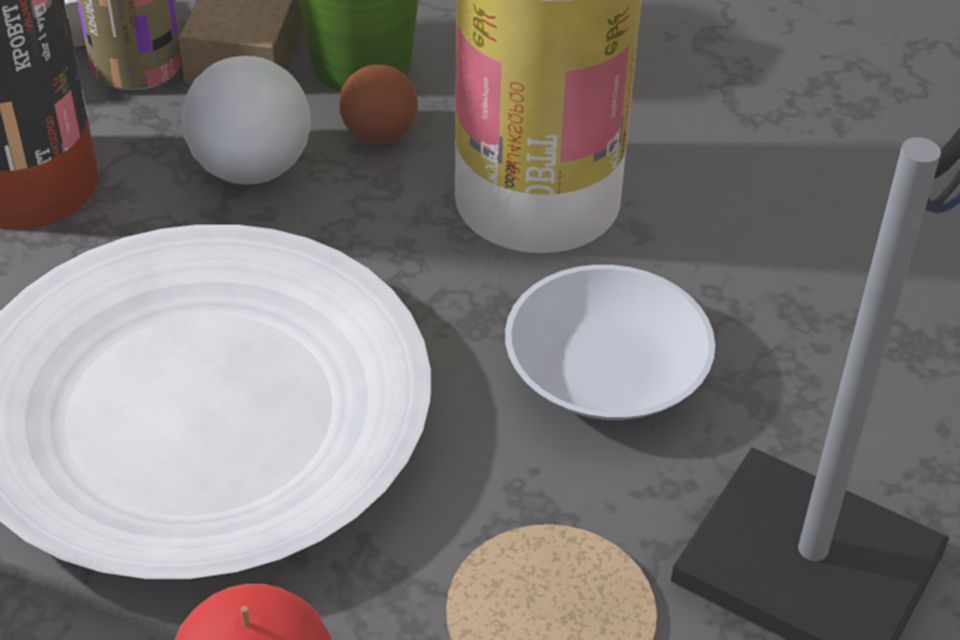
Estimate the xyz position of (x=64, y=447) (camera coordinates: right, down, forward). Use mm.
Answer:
(-188, 58, 749)

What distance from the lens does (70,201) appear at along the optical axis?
85.9 cm

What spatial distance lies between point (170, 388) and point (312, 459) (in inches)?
3.19

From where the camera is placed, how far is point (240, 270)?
81.8 cm

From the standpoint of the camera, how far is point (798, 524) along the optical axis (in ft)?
2.34

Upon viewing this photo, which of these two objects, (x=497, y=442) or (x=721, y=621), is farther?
(x=497, y=442)

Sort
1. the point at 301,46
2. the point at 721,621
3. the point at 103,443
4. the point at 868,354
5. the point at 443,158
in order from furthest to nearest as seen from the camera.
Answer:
the point at 301,46, the point at 443,158, the point at 103,443, the point at 721,621, the point at 868,354

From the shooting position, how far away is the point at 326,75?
93.5 cm

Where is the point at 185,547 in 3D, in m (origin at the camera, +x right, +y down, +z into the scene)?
(-0.125, 0.096, 0.700)

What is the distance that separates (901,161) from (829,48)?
44.6 centimetres

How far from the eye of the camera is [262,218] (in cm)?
86.4

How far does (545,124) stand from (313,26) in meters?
0.19

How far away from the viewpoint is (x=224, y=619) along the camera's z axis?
623 mm

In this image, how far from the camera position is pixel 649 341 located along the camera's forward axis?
2.630ft

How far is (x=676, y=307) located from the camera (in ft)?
2.63

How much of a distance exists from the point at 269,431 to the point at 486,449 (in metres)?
0.10

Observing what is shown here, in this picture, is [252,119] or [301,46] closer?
[252,119]
